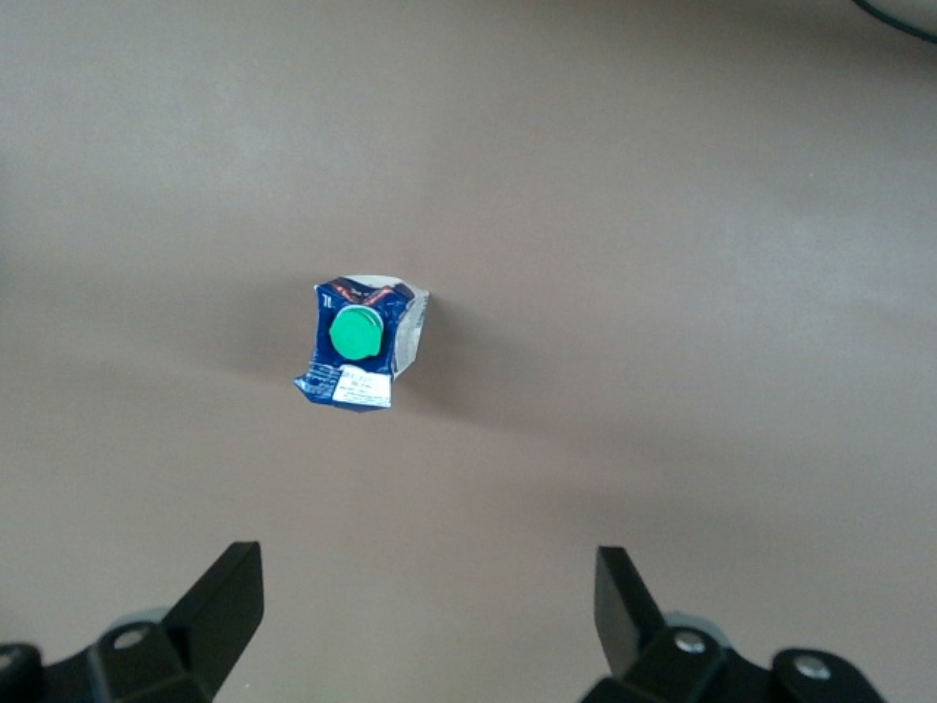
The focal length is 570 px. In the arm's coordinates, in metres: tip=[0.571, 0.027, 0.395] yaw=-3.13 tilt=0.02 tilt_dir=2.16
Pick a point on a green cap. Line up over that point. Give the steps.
Green cap: pixel (356, 330)
Where the gripper would land: (452, 359)
Gap right in the image ≈ -0.058 m
Gap up in the image ≈ 0.048 m
Image right, in the arm's axes = (cos(yaw), sin(yaw)) = (cos(-3.13), sin(-3.13)) = (-1.000, -0.012)
Image up, in the arm's axes = (-sin(yaw), cos(yaw)) = (0.012, -1.000)
Move = gap right × image right + gap up × image up = -0.058 × (-1.000, -0.012) + 0.048 × (0.012, -1.000) = (0.059, -0.047) m
Goal = tip + move = (0.571, 0.027) + (0.059, -0.047) = (0.630, -0.020) m
Distance to move = √(0.059² + (-0.047)²) = 0.075 m
Lined up to begin with (within 0.02 m)? 0.075 ≥ 0.02, so no
